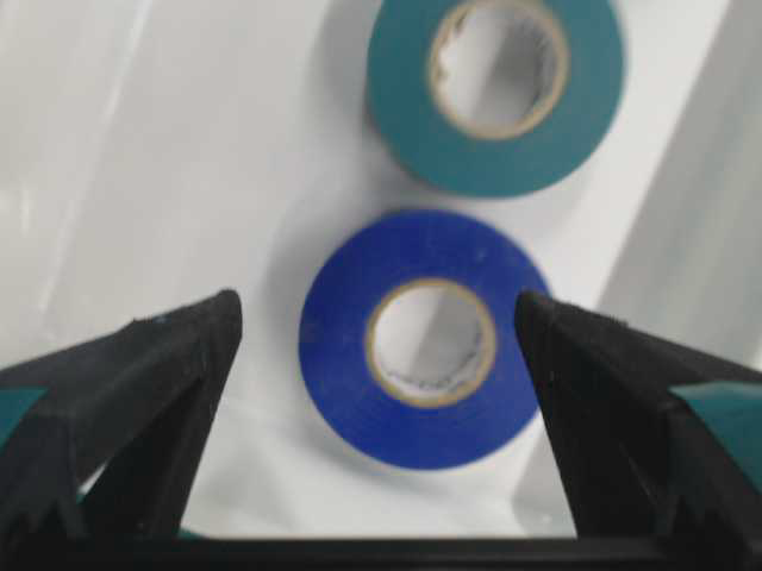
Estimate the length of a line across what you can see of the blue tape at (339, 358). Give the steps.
True size ≈ 7.4 cm
Edge pixels: (409, 467), (432, 209)
Size in pixels = √((432 - 409)² + (467 - 209)²) = 259 px
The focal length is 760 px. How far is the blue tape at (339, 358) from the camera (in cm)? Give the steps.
Distance = focal length · true size / size in pixels = 760 · 7.4 / 259 = 21.7 cm
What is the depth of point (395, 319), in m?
0.23
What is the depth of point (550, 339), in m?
0.14
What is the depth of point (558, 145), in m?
0.21
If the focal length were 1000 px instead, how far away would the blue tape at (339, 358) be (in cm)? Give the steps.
Distance = focal length · true size / size in pixels = 1000 · 7.4 / 259 = 28.6 cm
